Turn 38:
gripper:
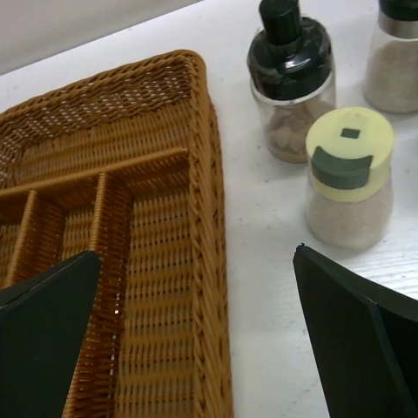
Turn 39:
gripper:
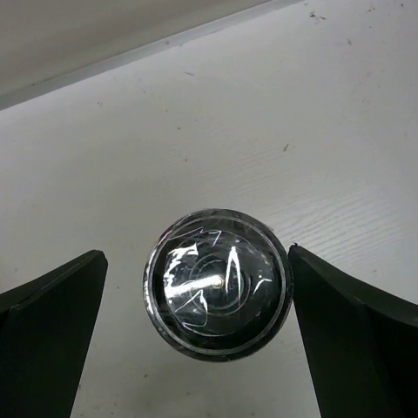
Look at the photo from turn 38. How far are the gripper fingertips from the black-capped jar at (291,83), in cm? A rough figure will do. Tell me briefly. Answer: It measures 15 cm.
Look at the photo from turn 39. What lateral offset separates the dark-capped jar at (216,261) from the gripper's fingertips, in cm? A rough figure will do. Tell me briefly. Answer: Around 1 cm to the right.
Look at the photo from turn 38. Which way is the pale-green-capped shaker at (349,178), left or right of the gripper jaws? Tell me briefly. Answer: Pretty sure it's right.
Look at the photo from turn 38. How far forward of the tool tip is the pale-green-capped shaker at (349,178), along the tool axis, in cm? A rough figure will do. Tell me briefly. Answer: 5 cm in the pointing direction.
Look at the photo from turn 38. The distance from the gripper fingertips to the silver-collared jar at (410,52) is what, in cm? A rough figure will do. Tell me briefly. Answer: Around 23 cm, I'd say.
